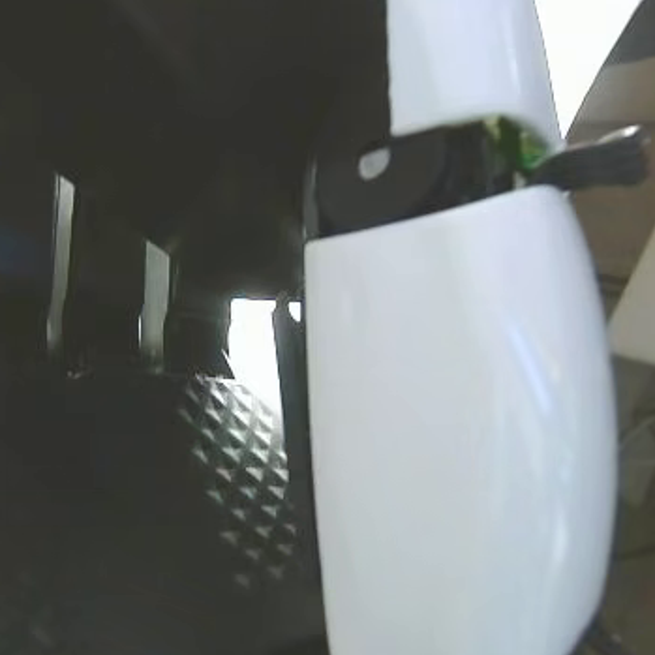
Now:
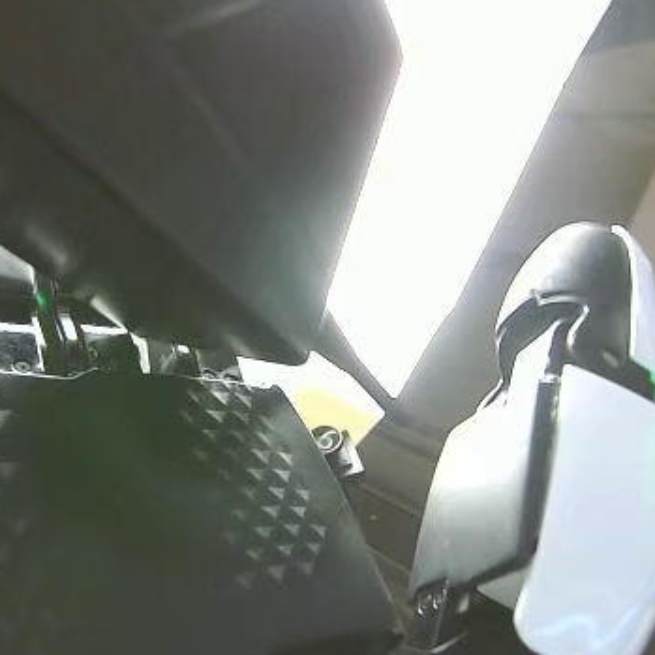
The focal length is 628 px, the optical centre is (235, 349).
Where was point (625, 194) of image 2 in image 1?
[647, 204]
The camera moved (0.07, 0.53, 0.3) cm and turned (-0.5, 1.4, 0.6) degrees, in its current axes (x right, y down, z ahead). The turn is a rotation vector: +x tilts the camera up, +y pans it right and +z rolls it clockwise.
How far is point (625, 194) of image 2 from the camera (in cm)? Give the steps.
Same point in image 1: (647, 204)
Lens distortion: too large to triangulate
Depth by eye ≈ 194.8 cm
